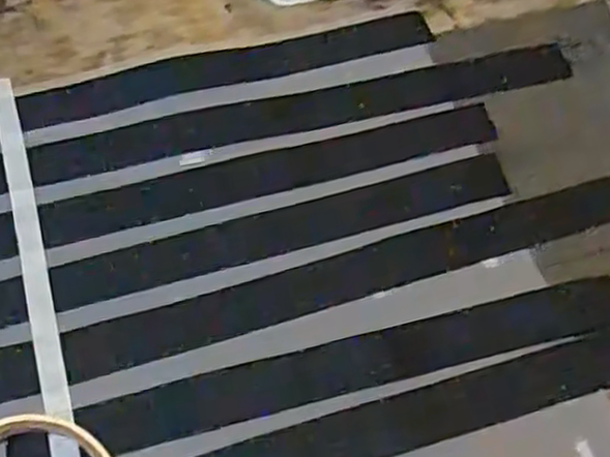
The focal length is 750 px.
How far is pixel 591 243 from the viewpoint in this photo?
403 millimetres

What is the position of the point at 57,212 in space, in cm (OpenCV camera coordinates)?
(-12.9, -0.8, 37.9)

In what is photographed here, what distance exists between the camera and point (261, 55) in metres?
0.436

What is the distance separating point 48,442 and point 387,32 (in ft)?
0.968

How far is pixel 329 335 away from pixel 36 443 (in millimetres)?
142

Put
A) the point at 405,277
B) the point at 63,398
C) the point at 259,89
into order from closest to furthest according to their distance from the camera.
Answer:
the point at 63,398 < the point at 405,277 < the point at 259,89

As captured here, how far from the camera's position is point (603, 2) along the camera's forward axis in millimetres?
470

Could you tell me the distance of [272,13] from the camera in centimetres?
44.8

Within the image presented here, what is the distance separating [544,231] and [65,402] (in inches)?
9.99

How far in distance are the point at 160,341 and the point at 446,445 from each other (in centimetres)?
14.1

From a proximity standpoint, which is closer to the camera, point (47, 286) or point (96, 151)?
point (47, 286)

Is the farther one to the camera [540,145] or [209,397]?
[540,145]

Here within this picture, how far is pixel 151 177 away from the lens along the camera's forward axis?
1.305 feet

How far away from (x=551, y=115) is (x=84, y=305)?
278 millimetres

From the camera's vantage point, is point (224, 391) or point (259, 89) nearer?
point (224, 391)

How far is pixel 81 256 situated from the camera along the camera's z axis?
1.222 ft

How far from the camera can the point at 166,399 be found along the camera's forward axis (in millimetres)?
344

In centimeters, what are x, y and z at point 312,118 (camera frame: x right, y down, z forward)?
(0.4, -6.2, 42.2)

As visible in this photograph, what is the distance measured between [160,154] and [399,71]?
149 mm

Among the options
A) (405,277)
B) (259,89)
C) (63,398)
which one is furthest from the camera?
(259,89)

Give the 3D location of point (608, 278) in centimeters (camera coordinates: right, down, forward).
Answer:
(15.2, 2.5, 39.5)

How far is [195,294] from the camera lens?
38.0 cm

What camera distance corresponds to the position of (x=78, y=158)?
394 mm
